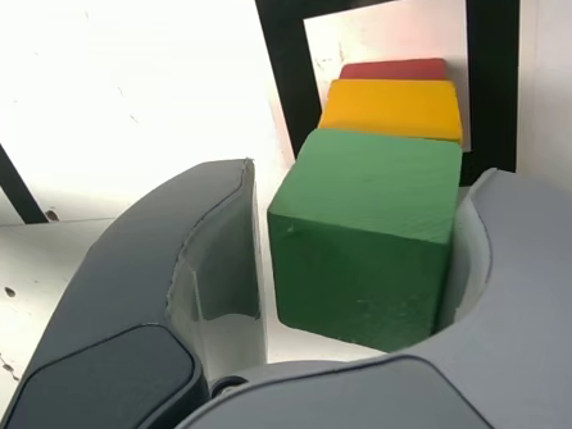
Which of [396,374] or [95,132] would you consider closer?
[396,374]

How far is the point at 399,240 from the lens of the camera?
0.102 meters

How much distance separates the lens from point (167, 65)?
228mm

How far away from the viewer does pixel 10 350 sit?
0.418m

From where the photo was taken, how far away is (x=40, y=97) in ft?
0.829

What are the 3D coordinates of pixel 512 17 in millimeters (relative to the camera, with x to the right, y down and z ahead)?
(84, -73, 190)

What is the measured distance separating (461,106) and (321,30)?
6.7cm

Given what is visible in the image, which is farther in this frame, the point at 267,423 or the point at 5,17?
the point at 5,17

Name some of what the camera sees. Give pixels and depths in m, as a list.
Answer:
- green matte cube [367,242]: 0.105 m

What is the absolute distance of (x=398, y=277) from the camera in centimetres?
10.7

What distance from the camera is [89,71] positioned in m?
0.237

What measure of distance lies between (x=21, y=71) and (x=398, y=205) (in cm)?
22.1

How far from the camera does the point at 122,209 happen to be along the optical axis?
0.948 feet

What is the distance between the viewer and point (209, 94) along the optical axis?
23.3 cm

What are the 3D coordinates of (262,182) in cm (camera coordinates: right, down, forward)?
(-1.2, -1.6, 25.8)

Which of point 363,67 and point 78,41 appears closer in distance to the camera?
point 363,67

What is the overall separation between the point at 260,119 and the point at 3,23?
0.440 feet

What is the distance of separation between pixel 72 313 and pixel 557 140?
0.677 ft
